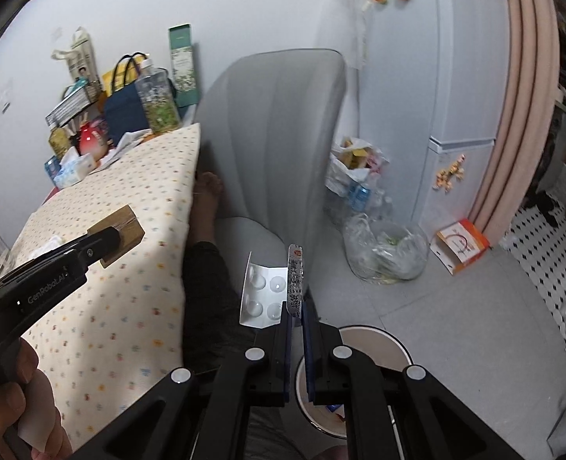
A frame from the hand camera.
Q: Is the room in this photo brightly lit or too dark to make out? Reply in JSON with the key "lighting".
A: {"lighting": "brightly lit"}
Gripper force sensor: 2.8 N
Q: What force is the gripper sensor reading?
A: The gripper force sensor reads 2.8 N.
Q: Which one is closer to the lens, the empty blister pack near <265, 294> or the point at <384, 215>, in this image?
A: The empty blister pack near <265, 294>
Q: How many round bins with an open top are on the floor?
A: There is one round open bin on the floor.
Q: The point at <424, 209> vs the point at <462, 93>: how much deeper into the scene is the first?
A: 33.3 centimeters
Q: Range to the point at <288, 296>?
A: 12.0 centimeters
Q: Checking: how far is the white-rimmed bin near <376, 337> from my camera right now?
A: 44.7 centimeters
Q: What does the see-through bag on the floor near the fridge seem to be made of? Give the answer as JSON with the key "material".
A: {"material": "plastic"}
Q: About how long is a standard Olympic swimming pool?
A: A standard Olympic swimming pool is 50 metres long.
